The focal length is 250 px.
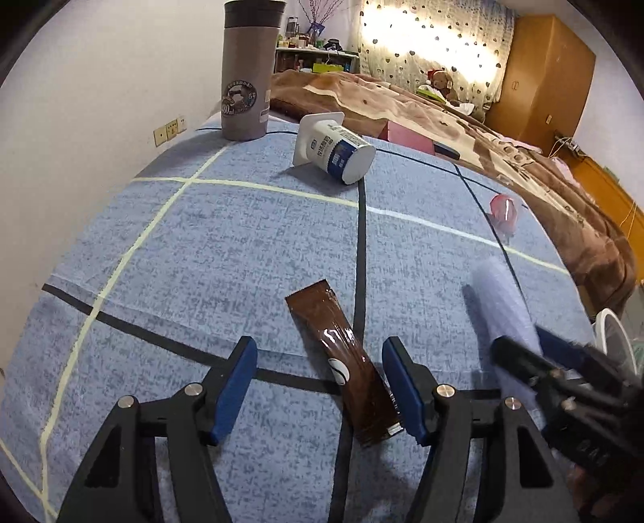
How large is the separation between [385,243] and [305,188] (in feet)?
0.289

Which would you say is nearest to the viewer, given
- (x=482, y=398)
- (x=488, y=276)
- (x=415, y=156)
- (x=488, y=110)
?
(x=482, y=398)

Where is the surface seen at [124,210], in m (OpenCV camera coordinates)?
(-0.178, -0.062, 0.170)

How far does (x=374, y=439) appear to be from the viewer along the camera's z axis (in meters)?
0.096

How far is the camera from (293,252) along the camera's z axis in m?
0.163

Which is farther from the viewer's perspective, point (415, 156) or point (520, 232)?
point (415, 156)

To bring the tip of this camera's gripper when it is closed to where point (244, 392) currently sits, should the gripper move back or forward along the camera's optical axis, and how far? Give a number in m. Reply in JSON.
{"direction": "back", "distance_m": 0.039}

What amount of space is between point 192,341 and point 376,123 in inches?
25.40

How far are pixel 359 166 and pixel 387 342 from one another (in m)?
0.170

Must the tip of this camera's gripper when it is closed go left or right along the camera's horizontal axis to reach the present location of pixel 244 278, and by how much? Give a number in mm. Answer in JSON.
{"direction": "left", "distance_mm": 44}

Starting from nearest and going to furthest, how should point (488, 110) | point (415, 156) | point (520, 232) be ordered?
point (520, 232) → point (415, 156) → point (488, 110)

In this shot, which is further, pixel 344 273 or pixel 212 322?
pixel 344 273

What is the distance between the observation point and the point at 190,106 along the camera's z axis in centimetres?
95.1

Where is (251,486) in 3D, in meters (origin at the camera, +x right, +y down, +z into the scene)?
(-0.029, 0.089, 0.075)

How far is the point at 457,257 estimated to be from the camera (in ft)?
0.608

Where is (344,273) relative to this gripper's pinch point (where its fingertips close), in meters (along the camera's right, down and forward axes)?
(0.017, -0.038, 0.027)

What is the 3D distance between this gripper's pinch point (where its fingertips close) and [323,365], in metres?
0.015

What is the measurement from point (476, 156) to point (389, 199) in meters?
0.640

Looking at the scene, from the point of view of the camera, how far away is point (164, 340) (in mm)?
111

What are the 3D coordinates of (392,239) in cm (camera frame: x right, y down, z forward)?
(5.7, -3.0, 18.6)

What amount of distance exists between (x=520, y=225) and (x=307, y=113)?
445 millimetres

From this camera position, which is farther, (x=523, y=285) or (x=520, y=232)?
(x=520, y=232)

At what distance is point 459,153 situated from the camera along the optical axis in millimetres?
527

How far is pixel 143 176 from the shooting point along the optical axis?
0.206 meters

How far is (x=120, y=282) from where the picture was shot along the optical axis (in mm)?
126

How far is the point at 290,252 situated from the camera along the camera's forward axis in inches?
6.39
